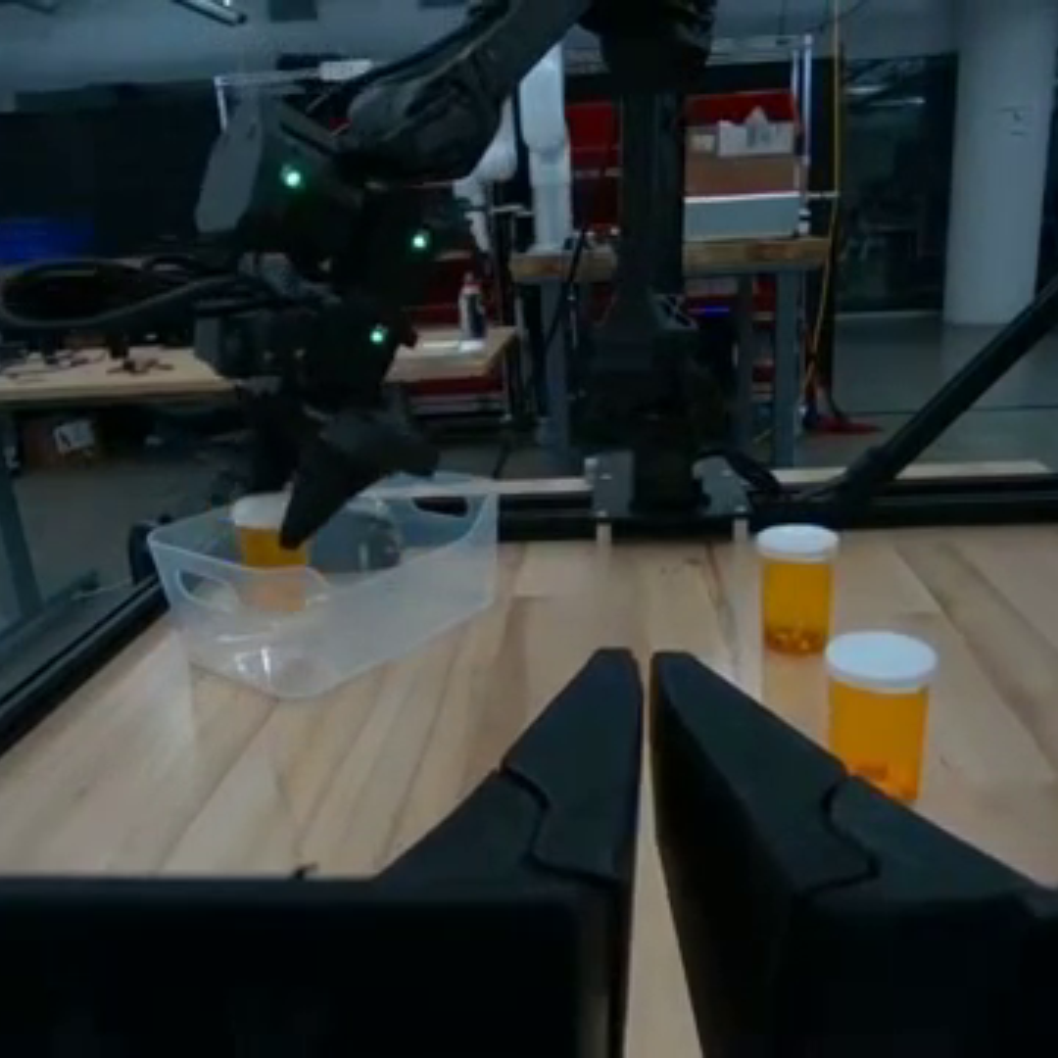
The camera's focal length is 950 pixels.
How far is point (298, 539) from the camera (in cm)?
56.7
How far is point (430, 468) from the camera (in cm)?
54.5
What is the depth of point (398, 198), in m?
0.528
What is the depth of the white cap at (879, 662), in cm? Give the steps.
True size ~ 4.5 cm
Endpoints: (827, 662), (936, 662)
Apparent size = 936 - 827 = 109 px
Distance from the camera = focal length * true size / apparent size = 950 * 4.5 / 109 = 39.2 cm
